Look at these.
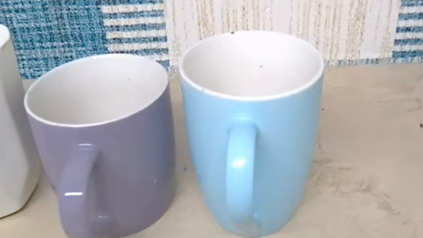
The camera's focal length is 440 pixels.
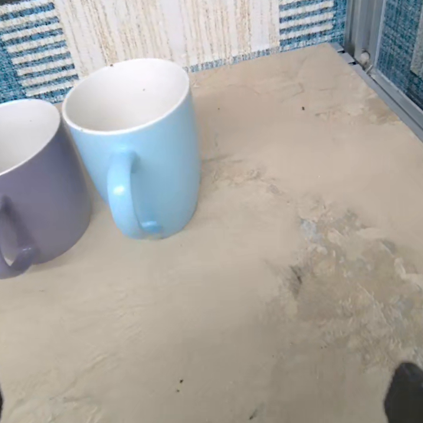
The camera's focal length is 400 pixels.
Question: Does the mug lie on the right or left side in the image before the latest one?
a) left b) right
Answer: a

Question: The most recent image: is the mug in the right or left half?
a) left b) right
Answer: a

